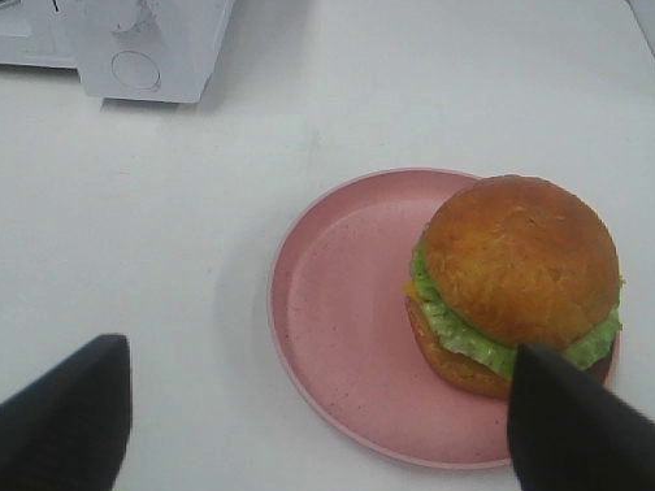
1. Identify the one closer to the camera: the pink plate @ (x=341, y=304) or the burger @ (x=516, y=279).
the burger
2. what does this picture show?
a burger with lettuce sits on the right side of a pink plate on a white table, with dark blurry gripper fingers at the bottom corners and part of a grey object at the top left.
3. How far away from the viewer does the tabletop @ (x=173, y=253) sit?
43.5 cm
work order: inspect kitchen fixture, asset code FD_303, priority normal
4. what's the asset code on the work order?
the asset code is FD_303.
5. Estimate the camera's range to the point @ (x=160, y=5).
43.9 cm
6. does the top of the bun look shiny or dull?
the top of the bun looks smooth and a bit shiny.
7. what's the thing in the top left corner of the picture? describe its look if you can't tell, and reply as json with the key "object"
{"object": "a light grey boxy thing with a round shape on its front"}
